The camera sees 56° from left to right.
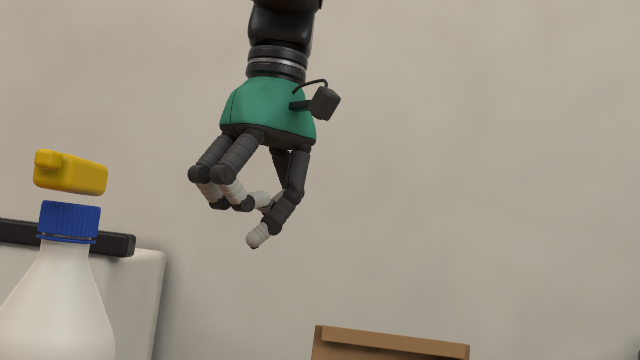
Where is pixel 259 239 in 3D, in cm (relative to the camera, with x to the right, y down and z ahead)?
(-5.8, 5.7, 57.8)

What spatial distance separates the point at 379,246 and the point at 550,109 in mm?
494

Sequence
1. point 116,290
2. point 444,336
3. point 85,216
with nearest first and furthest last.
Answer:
point 85,216 < point 116,290 < point 444,336

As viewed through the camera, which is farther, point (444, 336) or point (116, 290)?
point (444, 336)

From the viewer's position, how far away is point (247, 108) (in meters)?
0.552

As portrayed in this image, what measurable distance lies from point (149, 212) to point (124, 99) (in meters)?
0.266

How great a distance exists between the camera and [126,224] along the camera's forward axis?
1353 mm

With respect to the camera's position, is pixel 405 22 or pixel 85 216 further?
pixel 405 22

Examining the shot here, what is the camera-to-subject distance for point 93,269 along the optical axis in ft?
3.299

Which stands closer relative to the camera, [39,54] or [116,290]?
[116,290]

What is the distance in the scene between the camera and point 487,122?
53.46 inches

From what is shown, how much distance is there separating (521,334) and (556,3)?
75.0 centimetres

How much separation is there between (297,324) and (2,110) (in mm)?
831

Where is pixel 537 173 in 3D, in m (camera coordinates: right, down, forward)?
(0.485, -0.014, 1.345)

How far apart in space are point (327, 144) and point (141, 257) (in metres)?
0.470

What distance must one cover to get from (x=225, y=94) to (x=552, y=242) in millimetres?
802

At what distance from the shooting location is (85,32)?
4.585 ft

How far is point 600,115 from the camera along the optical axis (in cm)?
135.4

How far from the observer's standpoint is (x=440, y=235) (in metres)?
1.336

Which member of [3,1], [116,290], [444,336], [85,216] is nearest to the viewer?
[85,216]

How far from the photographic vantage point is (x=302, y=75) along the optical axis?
586 millimetres

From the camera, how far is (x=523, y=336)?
1312mm

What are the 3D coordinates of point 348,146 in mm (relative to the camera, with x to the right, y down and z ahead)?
(64, -75, 1359)
